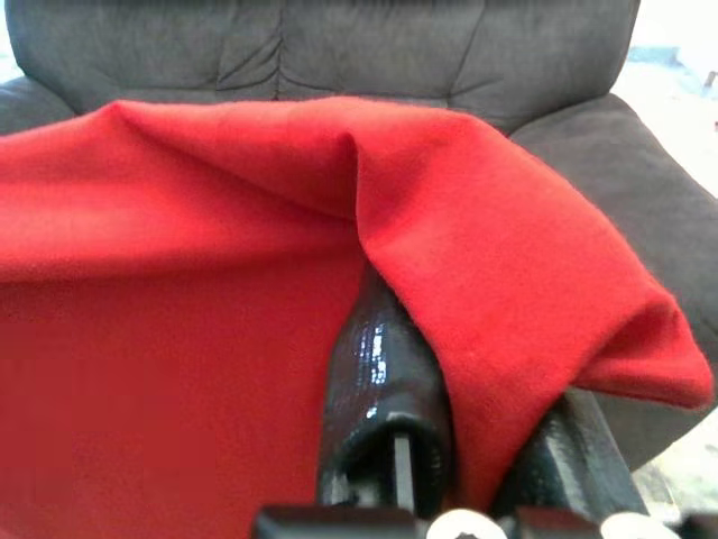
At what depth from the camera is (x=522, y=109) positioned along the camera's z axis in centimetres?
88.3

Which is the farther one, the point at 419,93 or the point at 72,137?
the point at 419,93

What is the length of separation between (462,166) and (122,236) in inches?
2.83

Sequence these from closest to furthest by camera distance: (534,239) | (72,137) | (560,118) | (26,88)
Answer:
(534,239)
(72,137)
(560,118)
(26,88)

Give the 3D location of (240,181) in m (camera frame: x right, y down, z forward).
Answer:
(-0.023, -0.016, 0.090)

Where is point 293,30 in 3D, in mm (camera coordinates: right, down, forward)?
(-133, -482, 949)

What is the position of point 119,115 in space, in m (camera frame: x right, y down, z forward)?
(-0.048, -0.030, 0.093)

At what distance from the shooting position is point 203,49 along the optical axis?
978 mm

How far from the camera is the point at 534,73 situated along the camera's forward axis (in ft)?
2.82

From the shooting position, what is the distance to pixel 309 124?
0.07 m

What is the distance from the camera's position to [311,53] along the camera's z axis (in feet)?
3.11

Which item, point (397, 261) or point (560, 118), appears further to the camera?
point (560, 118)

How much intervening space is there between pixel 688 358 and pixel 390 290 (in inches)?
1.63

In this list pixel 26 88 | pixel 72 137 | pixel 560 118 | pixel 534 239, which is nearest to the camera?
pixel 534 239

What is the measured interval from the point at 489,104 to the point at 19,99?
100.7cm

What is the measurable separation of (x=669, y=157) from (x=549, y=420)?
2.657 feet

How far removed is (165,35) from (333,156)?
110.1 cm

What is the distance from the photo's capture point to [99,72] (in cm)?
101.7

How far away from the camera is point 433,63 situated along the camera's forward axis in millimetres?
896

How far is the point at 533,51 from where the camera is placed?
33.53 inches

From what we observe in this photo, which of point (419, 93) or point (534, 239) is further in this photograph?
point (419, 93)

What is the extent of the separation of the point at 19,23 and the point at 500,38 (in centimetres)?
104.7

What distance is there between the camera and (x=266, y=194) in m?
0.09
